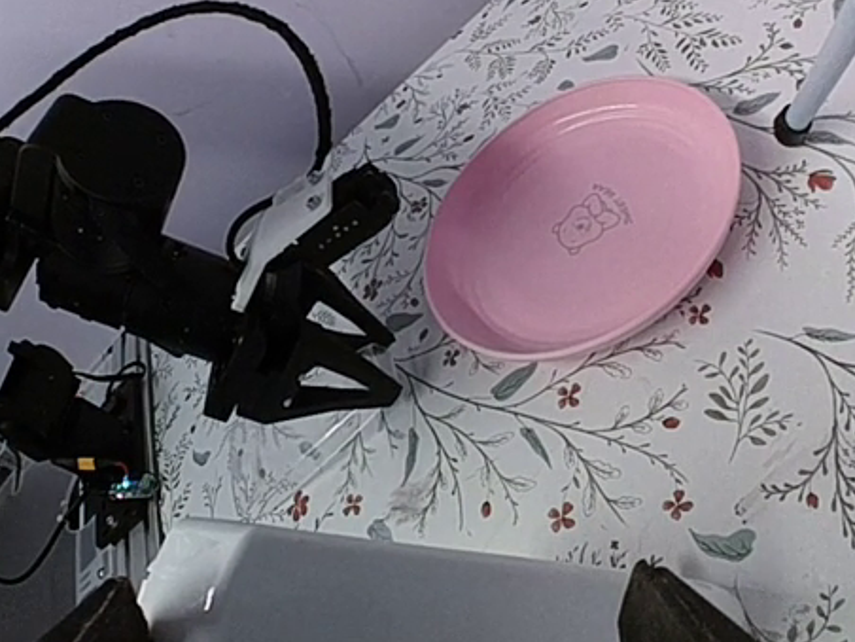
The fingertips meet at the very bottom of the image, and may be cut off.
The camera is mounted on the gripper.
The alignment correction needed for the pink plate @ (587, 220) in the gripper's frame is 0.12 m right and 0.03 m down.
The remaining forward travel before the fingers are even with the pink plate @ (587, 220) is 0.28 m.
